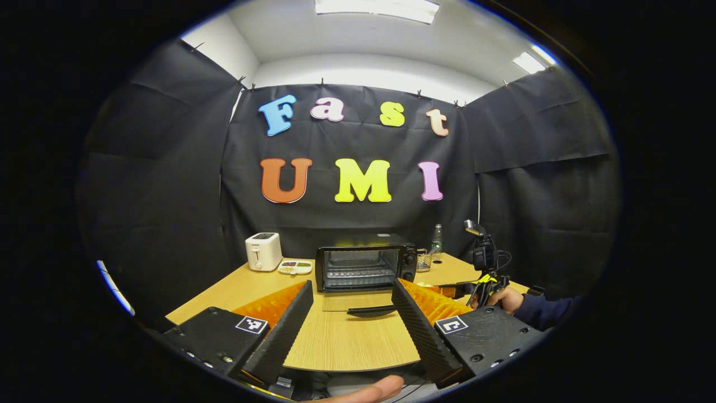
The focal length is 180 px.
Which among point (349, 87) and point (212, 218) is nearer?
point (212, 218)

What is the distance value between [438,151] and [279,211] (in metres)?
1.161

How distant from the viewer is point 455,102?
1250mm

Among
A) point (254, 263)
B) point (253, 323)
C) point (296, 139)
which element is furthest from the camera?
point (296, 139)

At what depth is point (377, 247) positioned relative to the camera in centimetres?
55.6

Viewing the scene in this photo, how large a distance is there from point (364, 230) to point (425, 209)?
42.8cm

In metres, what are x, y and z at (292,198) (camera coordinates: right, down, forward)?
(-0.374, -0.042, 0.998)

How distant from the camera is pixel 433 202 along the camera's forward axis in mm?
1114

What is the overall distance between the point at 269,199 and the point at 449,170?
1.230 meters

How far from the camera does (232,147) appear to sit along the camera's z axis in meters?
0.895

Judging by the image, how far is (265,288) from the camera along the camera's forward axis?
52.3cm

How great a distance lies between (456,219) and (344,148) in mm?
942

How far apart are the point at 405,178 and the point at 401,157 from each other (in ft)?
0.559

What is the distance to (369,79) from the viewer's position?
3.801 ft

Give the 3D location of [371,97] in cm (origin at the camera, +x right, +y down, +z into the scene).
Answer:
(12.0, -95.1, 114.4)

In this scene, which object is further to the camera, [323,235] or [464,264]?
[323,235]

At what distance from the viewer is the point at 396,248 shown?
566mm

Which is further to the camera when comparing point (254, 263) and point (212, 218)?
point (212, 218)

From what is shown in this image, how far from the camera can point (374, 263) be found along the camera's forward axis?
0.714 metres

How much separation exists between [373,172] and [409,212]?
0.368 meters

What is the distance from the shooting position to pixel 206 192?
0.740 metres

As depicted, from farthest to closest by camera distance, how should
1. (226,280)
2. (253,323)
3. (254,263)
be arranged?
(254,263) → (226,280) → (253,323)

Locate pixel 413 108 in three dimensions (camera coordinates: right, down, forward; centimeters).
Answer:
(45.3, -87.2, 117.9)
